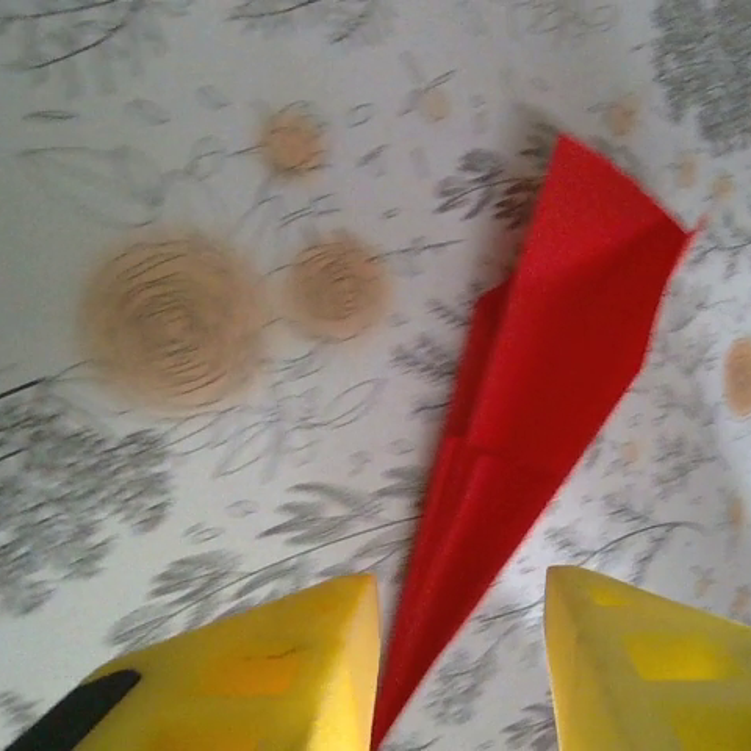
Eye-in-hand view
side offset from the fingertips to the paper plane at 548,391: Right: 29 mm.
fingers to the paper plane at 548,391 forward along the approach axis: 103 mm.
